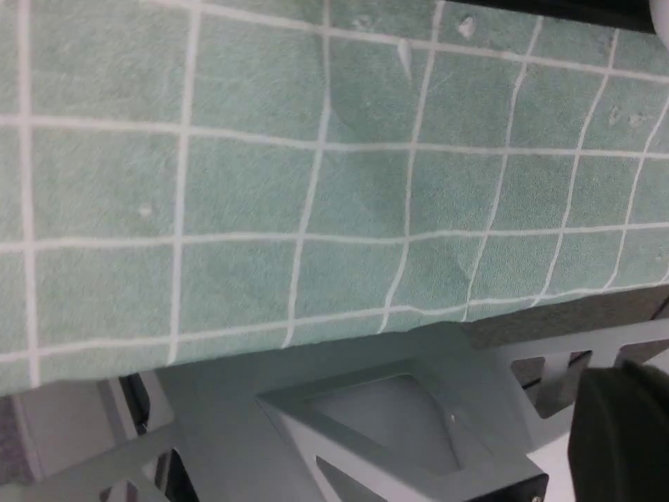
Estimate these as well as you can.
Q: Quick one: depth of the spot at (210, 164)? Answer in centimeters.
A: Roughly 22.9 cm
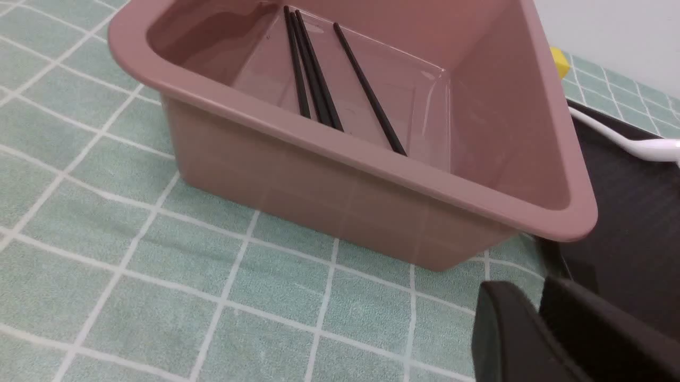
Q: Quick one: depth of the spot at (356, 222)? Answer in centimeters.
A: Roughly 24.9 cm
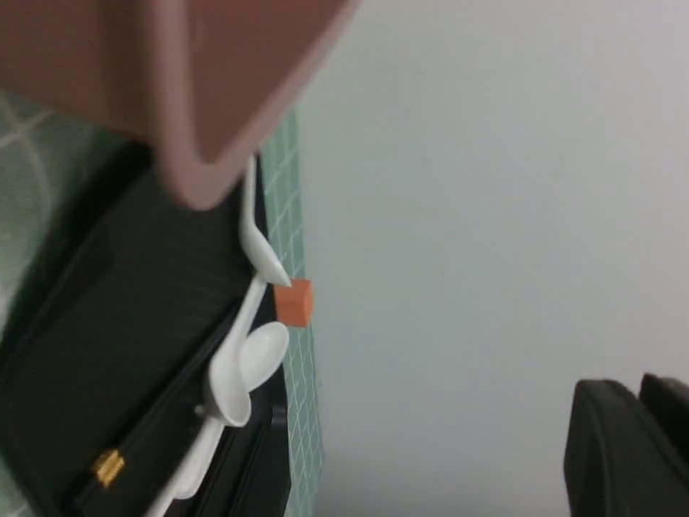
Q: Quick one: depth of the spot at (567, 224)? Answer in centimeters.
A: Roughly 63.5 cm
